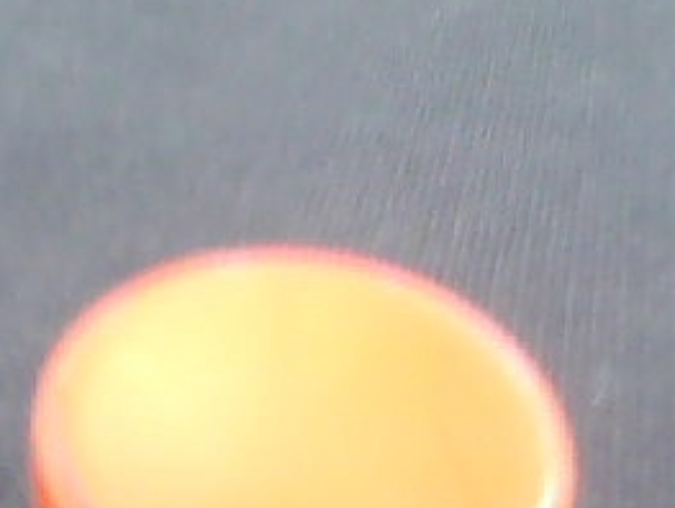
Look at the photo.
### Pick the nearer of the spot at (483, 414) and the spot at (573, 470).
the spot at (483, 414)

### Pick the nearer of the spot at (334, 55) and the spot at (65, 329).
the spot at (65, 329)

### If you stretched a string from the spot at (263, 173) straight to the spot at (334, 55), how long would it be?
approx. 4.6 centimeters

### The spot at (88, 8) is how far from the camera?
approx. 27.0 centimeters

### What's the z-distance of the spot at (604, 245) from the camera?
approx. 23.6 centimeters

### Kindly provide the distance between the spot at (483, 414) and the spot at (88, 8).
approx. 19.4 centimeters

